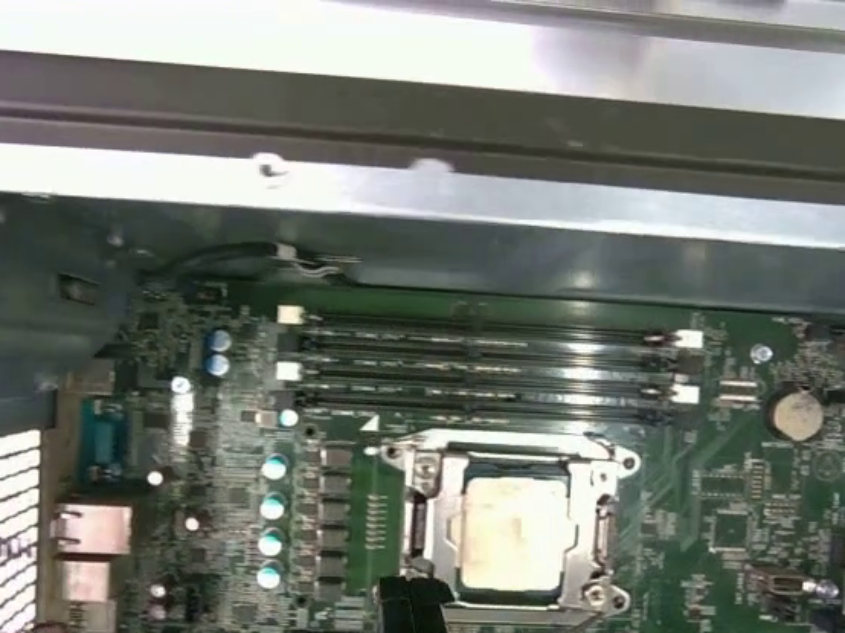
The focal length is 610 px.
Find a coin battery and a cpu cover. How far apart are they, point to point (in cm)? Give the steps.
Coin battery: at (798, 414), depth ≈ 23.7 cm
Cpu cover: at (592, 534), depth ≈ 23.3 cm
Gap in the image plane ≈ 9.5 cm
Depth gap = 23.7 − 23.3 = 0.4 cm
Distance = √(gap in the image plane² + depth gap²) = √(9.5² + 0.4²) = 9.5 cm
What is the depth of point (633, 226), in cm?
8.7
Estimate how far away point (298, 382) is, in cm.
22.4
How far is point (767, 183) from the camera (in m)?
0.09
